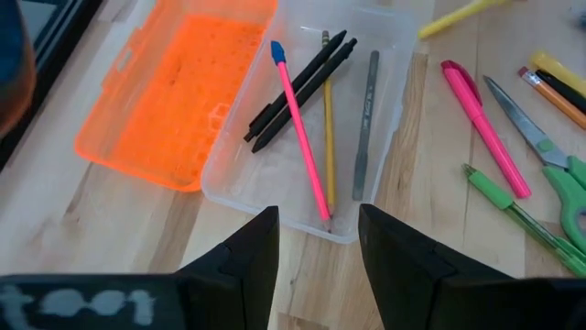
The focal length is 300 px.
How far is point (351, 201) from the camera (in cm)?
24.6
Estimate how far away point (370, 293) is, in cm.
22.5
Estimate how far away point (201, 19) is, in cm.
34.0
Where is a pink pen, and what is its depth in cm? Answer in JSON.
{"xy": [461, 82], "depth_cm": 26.6}
